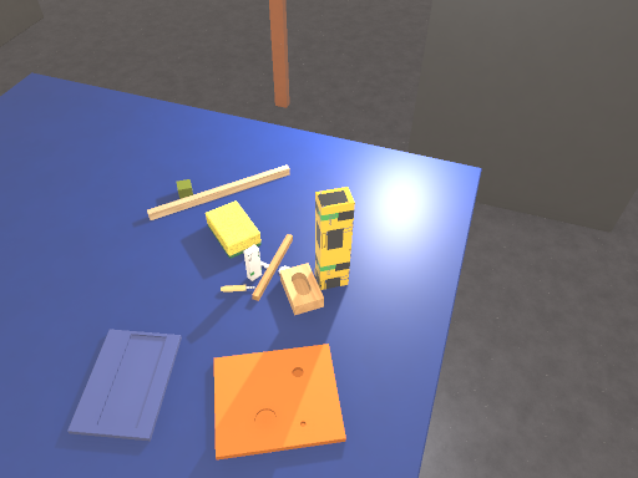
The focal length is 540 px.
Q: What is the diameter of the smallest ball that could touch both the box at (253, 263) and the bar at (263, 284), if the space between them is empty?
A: 0.7 cm
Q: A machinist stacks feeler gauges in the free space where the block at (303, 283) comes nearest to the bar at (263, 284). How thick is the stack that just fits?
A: 1.4 cm
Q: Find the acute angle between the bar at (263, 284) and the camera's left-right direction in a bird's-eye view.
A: 69°
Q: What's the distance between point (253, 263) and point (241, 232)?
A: 7.7 cm
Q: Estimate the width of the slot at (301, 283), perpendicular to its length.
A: 2.3 cm
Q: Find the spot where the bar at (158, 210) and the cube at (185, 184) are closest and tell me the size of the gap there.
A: 1.0 cm
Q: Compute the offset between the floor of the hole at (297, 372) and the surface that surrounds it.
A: 0.8 cm
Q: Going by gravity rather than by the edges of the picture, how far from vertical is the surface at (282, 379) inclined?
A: 90°
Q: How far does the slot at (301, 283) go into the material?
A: 1.5 cm
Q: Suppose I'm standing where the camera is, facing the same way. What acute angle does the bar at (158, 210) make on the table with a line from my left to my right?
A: 28°
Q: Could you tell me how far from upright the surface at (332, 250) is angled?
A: 0°
